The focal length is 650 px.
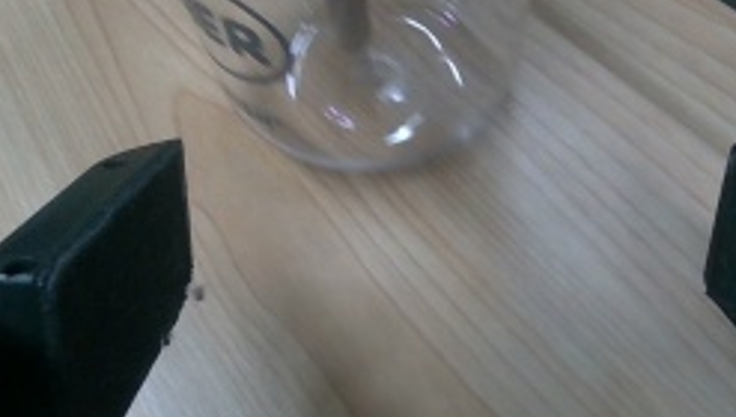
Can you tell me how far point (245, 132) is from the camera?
0.525 feet

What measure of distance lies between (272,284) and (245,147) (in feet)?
0.122

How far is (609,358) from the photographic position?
12.5 centimetres

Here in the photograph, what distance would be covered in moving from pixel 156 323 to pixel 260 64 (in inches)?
1.97

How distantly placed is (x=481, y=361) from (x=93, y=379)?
0.077m

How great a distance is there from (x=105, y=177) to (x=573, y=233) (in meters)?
0.096

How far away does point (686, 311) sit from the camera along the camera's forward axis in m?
0.128

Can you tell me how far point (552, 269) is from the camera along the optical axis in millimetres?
135

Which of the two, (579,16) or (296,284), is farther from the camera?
(579,16)

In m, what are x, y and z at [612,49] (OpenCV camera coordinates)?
(0.063, -0.041, 0.161)

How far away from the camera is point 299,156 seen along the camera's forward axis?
0.140 meters

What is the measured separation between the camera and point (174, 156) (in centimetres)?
8.8

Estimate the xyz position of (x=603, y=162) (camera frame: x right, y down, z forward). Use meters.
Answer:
(0.054, -0.011, 0.145)

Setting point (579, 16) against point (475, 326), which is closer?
point (475, 326)

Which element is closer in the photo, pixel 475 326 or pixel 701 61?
pixel 475 326

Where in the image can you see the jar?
[350, 16]

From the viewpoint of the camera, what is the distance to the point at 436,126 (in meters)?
0.139

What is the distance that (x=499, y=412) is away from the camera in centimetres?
12.3
